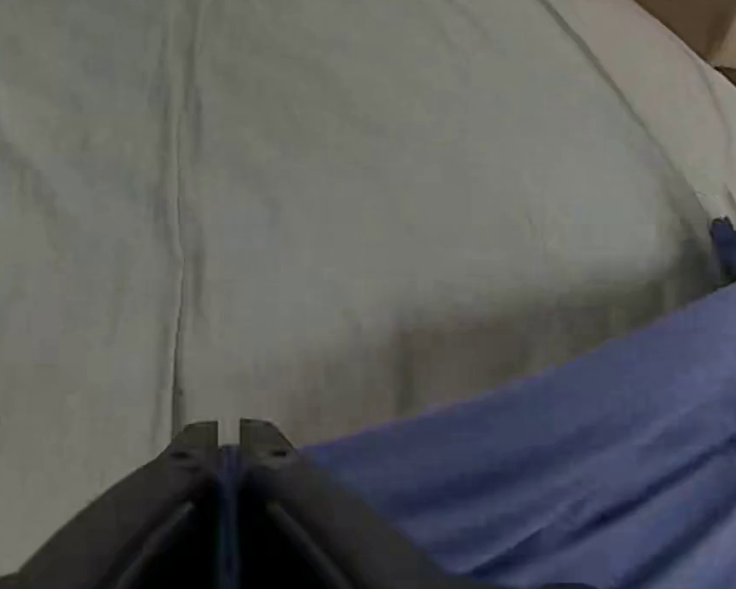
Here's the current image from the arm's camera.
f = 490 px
Report the depth difference of the spot at (639, 101) with respect to the spot at (329, 265).
22.0 cm
Now determine: the spot at (253, 10) or the spot at (511, 301), which is farther from the camera?
the spot at (253, 10)
Guess how far the spot at (323, 87) is from the lens.
40.9 cm
Give me the depth of the spot at (534, 93).
47.8 cm
How far does the spot at (464, 74) lie from the point of view of this shot?
46.7 cm
Distance between the spot at (639, 101) and the spot at (329, 265) please
48.0 cm
